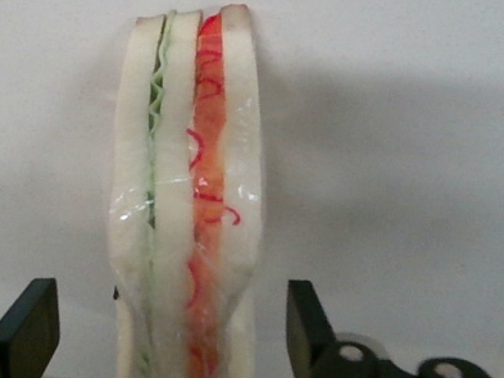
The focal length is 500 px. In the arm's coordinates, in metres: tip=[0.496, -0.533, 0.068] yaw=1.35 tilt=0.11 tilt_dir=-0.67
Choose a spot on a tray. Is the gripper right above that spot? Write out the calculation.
Tray: at (437, 19)
Spot straight below the gripper: (175, 295)
Error right in the image ≈ 0.100 m
Error up in the image ≈ 0.086 m
Image right, in the arm's axes = (cos(yaw), sin(yaw)) = (cos(1.35), sin(1.35)) = (0.219, 0.976)
Image up, in the arm's axes = (-sin(yaw), cos(yaw)) = (-0.976, 0.219)
Move = error right × image right + error up × image up = 0.100 × (0.219, 0.976) + 0.086 × (-0.976, 0.219) = (-0.062, 0.116) m
Goal = tip + move = (0.496, -0.533) + (-0.062, 0.116) = (0.434, -0.417) m
Length of the move = √((-0.062)² + 0.116²) = 0.132 m
Lined up (within 0.02 m)? 0.132 ≥ 0.02, so no
